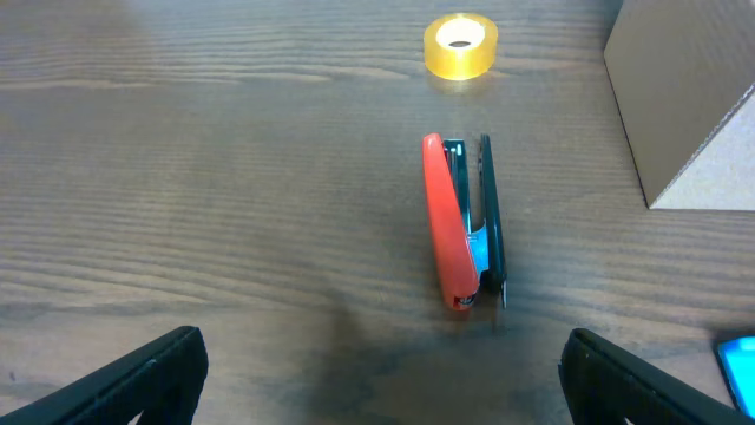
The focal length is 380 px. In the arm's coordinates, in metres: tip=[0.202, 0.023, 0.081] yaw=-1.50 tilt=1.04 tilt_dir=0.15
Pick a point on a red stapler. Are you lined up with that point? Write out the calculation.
Red stapler: pixel (460, 221)
Spot straight below the gripper: (401, 399)
Offset right in the picture ~ 0.032 m
Offset up in the picture ~ 0.076 m
Picture right, in the arm's axes = (cos(yaw), sin(yaw)) = (cos(-1.50), sin(-1.50)) = (0.071, -0.997)
Picture up, in the arm's axes = (-sin(yaw), cos(yaw)) = (0.997, 0.071)
Move = offset right * picture right + offset up * picture up = 0.032 * (0.071, -0.997) + 0.076 * (0.997, 0.071) = (0.078, -0.027) m
New position = tip + move = (0.202, 0.023) + (0.078, -0.027) = (0.280, -0.004) m
Distance to move = sqrt(0.078**2 + (-0.027)**2) = 0.083 m
Lined up (within 0.02 m)? 0.083 >= 0.02, so no
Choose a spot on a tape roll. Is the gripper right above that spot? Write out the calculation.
Tape roll: pixel (460, 46)
Spot straight below the gripper: (401, 399)
Offset right in the picture ~ 0.048 m
Offset up in the picture ~ 0.229 m
Picture right, in the arm's axes = (cos(yaw), sin(yaw)) = (cos(-1.50), sin(-1.50)) = (0.071, -0.997)
Picture up, in the arm's axes = (-sin(yaw), cos(yaw)) = (0.997, 0.071)
Move = offset right * picture right + offset up * picture up = 0.048 * (0.071, -0.997) + 0.229 * (0.997, 0.071) = (0.232, -0.032) m
New position = tip + move = (0.202, 0.023) + (0.232, -0.032) = (0.434, -0.009) m
Distance to move = sqrt(0.232**2 + (-0.032)**2) = 0.234 m
Lined up (within 0.02 m)? 0.234 >= 0.02, so no
